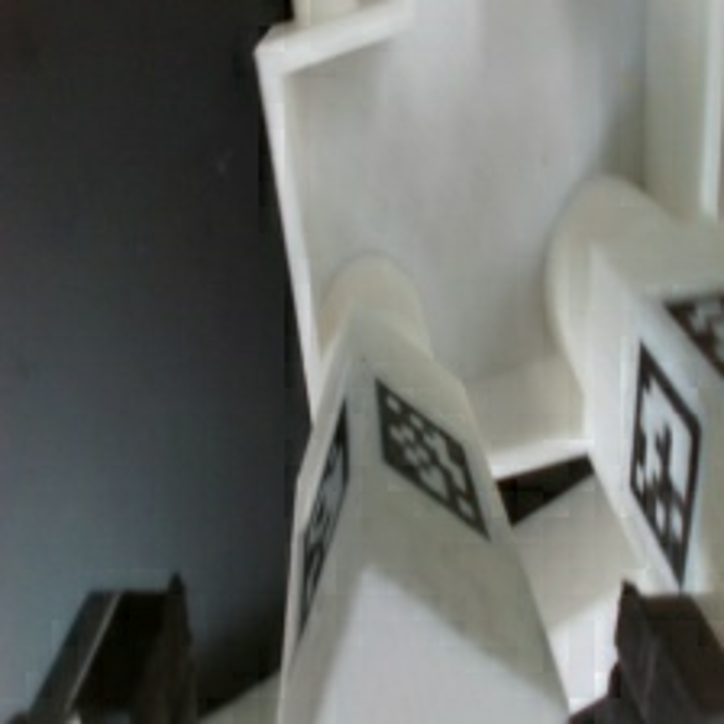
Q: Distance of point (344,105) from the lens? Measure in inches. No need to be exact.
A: 6 in from the camera.
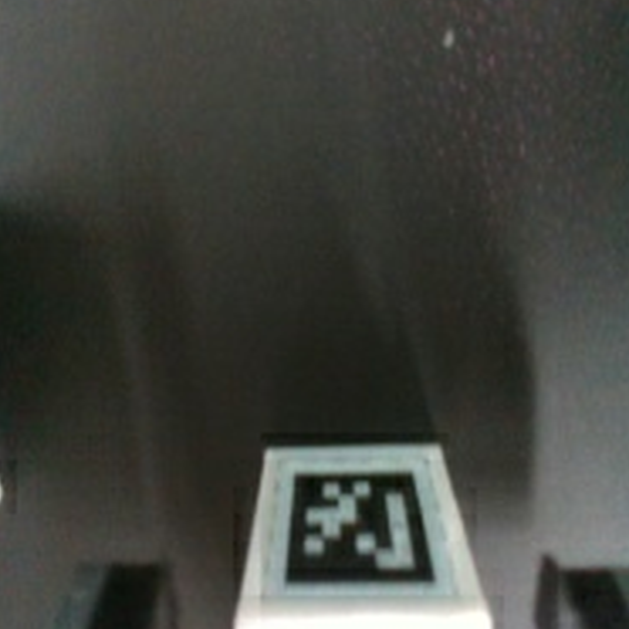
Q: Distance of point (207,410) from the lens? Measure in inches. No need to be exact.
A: 4 in from the camera.
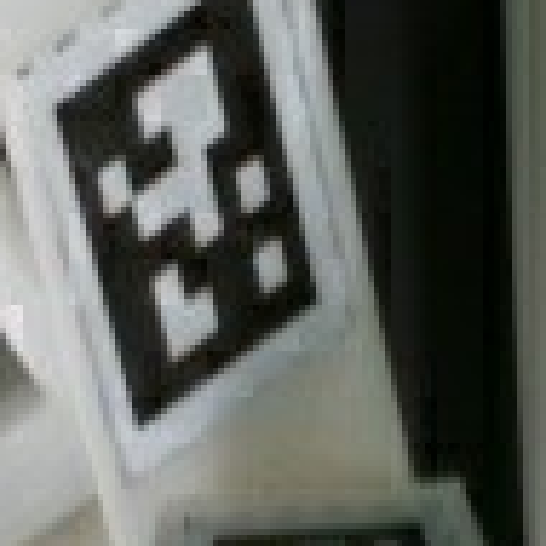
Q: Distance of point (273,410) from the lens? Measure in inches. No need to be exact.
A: 4 in from the camera.
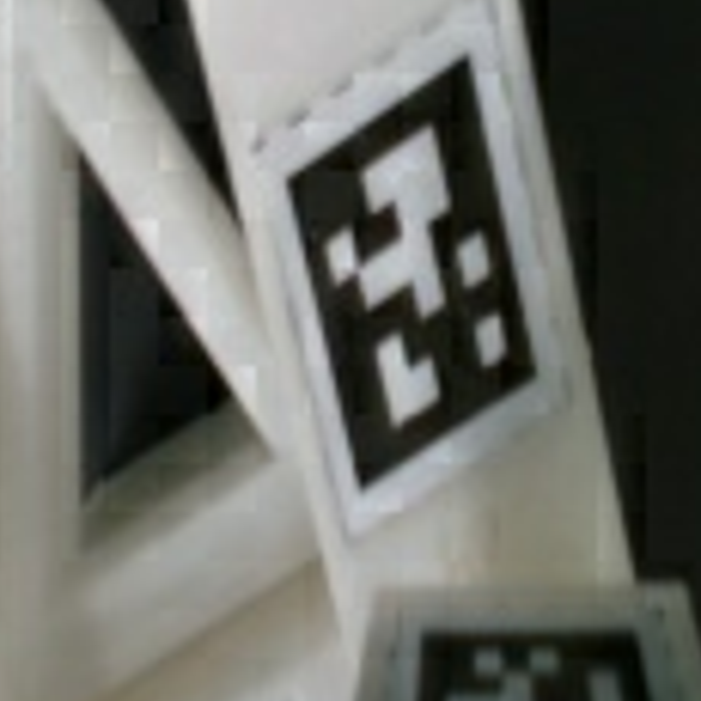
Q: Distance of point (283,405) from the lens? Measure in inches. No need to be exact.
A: 5 in from the camera.
